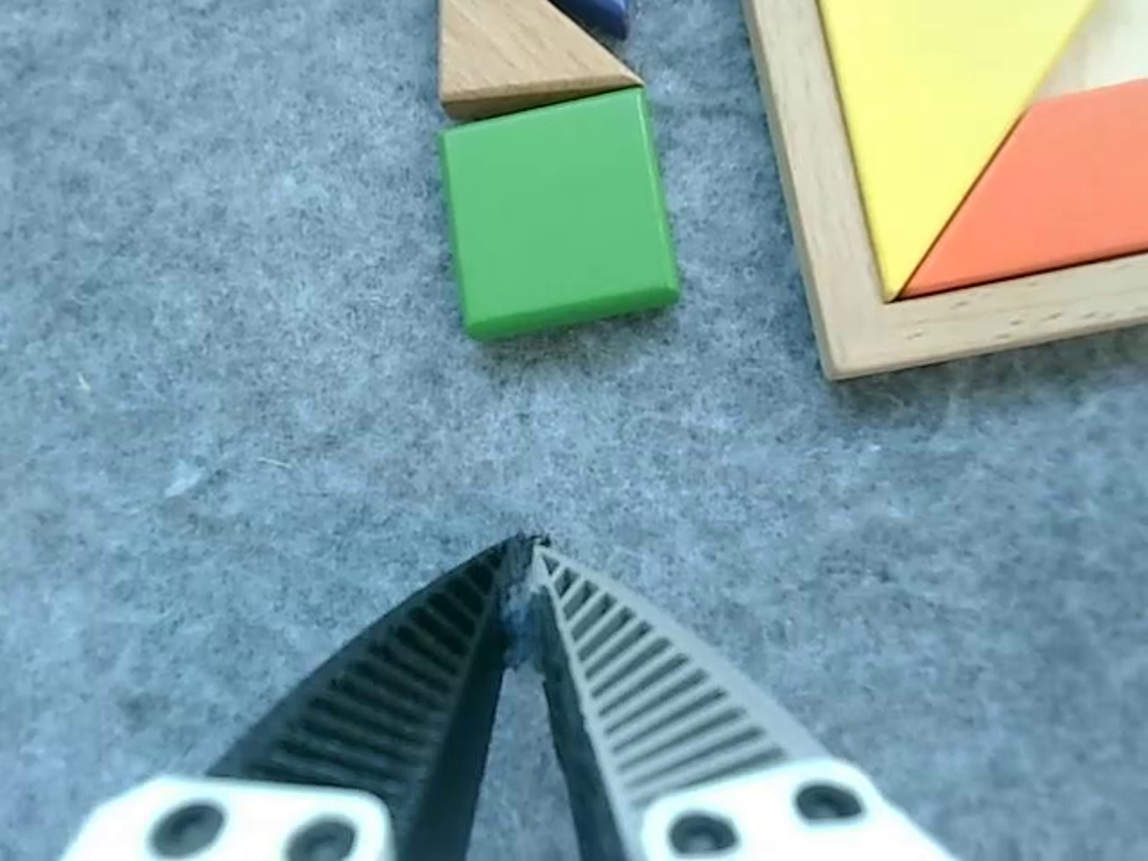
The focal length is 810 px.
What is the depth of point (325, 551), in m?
0.137
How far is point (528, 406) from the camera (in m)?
0.135
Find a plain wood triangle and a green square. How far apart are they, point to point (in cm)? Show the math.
Plain wood triangle: at (530, 54), depth ≈ 13.1 cm
Green square: at (560, 214), depth ≈ 12.8 cm
Offset in the image plane ≈ 2.7 cm
Depth offset = 13.1 − 12.8 = 0.3 cm
Total distance = √(offset in the image plane² + depth offset²) = √(2.7² + 0.3²) = 2.7 cm
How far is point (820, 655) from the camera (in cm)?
12.5
